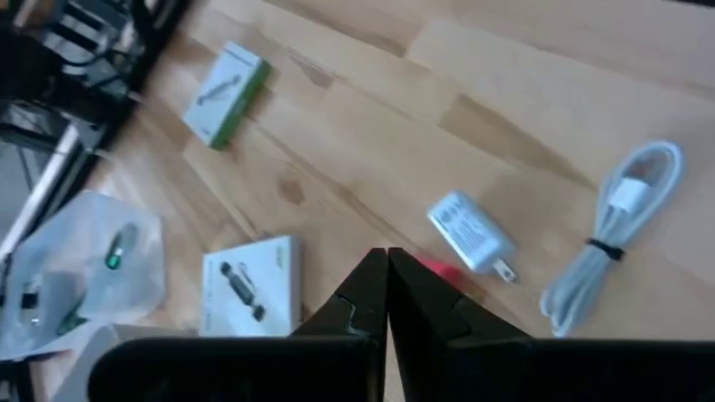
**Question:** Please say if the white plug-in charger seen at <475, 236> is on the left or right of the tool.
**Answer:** Right.

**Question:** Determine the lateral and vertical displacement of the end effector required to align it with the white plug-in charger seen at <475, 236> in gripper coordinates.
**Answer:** Right 2.2 inches and down 1.3 inches.

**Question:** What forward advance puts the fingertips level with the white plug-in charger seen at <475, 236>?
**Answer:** Approximately 3.7 inches.

